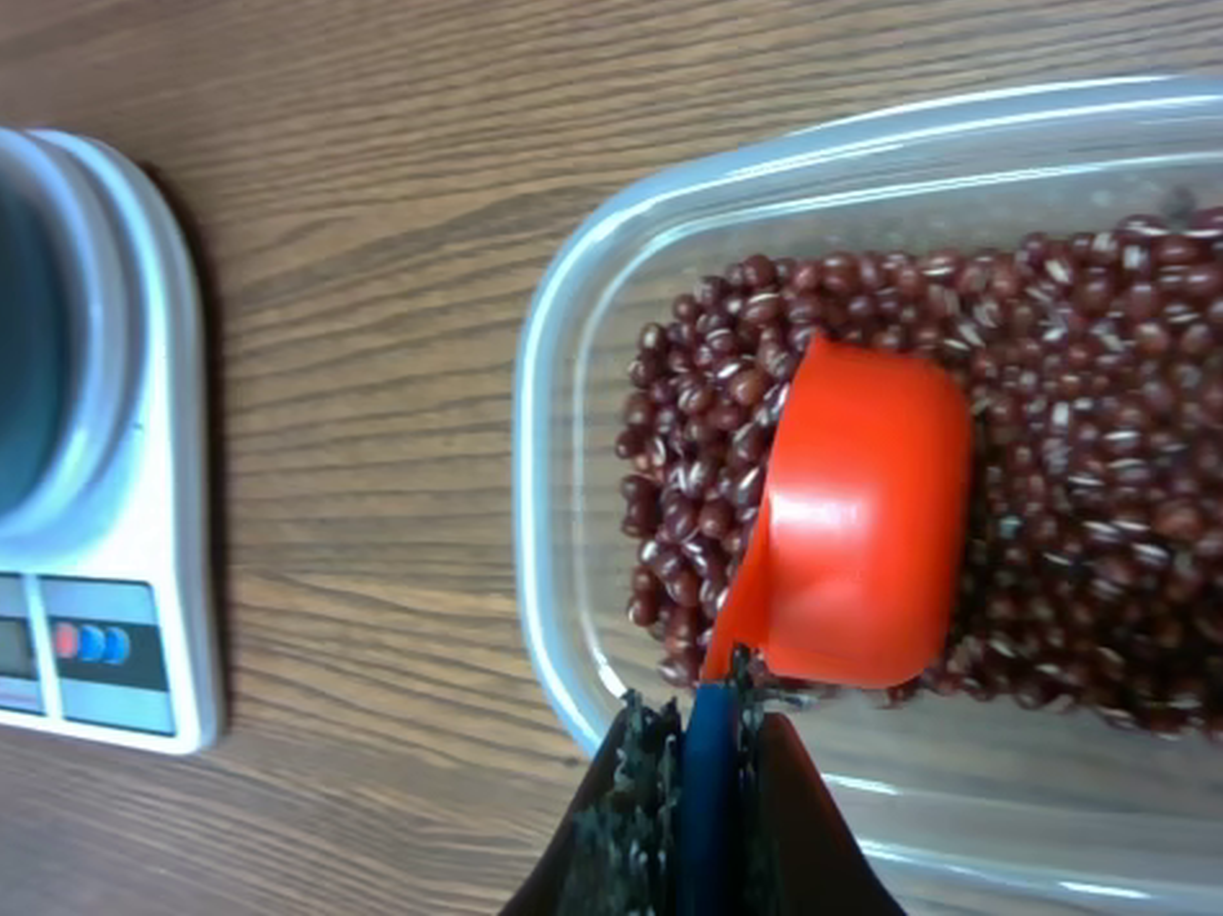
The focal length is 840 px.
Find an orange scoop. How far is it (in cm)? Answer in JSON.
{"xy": [845, 584], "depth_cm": 12.9}
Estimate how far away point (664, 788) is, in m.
0.073
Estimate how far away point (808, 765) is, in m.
0.078
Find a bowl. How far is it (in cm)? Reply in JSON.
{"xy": [1004, 801], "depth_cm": 19.4}
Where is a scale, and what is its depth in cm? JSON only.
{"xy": [63, 607], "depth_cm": 30.0}
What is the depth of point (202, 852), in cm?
30.2
